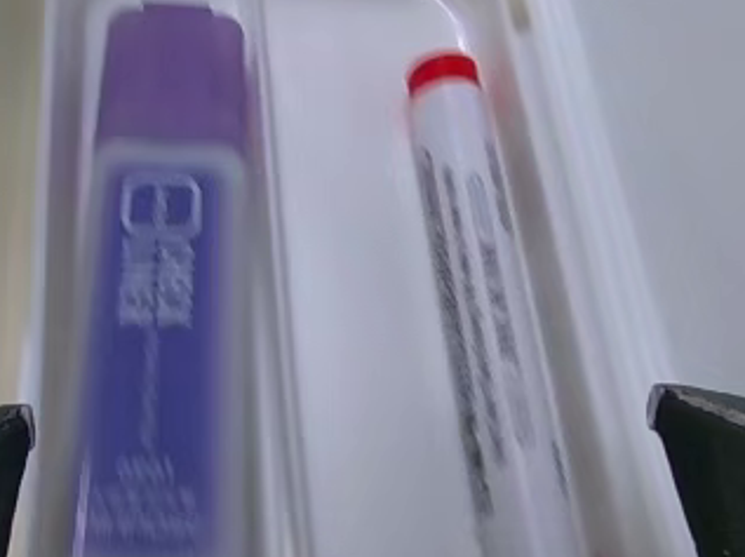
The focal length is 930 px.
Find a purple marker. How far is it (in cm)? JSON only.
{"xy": [158, 537], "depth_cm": 13.0}
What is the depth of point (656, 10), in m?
0.150
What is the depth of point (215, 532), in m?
0.131
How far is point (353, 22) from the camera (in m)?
0.187
